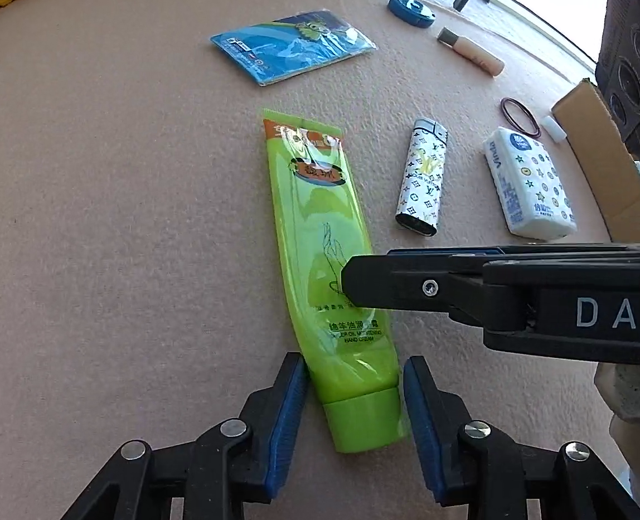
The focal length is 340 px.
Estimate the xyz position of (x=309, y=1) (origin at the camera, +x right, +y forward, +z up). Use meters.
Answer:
(-0.016, 0.236, 0.223)

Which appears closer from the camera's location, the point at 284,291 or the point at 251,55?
the point at 284,291

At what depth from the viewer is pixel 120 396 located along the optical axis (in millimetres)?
105

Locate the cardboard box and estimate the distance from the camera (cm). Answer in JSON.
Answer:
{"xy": [599, 155], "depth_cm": 25.8}

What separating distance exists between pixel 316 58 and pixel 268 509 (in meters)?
0.243

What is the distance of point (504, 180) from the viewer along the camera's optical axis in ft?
0.647

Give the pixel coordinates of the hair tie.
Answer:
(519,117)

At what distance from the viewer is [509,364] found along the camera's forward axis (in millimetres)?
161

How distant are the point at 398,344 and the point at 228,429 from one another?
0.300 feet

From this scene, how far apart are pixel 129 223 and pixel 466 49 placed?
32.3 cm

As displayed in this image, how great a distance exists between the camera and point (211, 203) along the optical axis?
14.5 centimetres

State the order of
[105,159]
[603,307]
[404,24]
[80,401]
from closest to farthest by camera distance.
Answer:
[603,307] < [80,401] < [105,159] < [404,24]

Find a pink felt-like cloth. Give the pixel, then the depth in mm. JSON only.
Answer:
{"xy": [75, 227], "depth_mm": 121}

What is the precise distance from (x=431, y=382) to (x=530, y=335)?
0.152 feet

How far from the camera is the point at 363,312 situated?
5.07 inches

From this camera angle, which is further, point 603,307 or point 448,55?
point 448,55

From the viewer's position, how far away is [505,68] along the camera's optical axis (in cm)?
31.2

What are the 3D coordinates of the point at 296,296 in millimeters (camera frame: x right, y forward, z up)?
(-9, 127, -14)

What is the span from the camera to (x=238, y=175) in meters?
0.154

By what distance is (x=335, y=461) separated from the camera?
0.119 meters

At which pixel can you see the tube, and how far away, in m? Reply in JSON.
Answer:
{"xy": [323, 249], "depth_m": 0.137}
